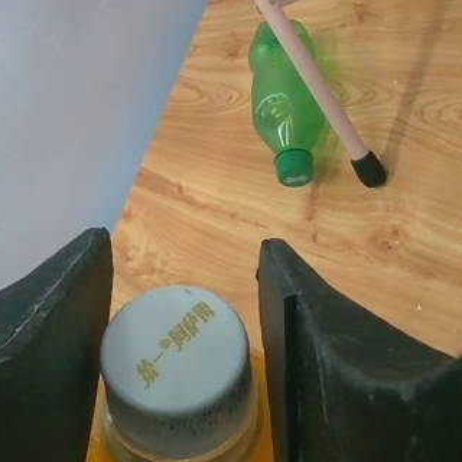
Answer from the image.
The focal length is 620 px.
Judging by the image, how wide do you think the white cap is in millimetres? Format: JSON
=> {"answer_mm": 28}
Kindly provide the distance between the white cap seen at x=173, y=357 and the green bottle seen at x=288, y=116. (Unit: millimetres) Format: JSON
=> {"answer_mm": 406}
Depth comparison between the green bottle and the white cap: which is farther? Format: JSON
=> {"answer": "green bottle"}
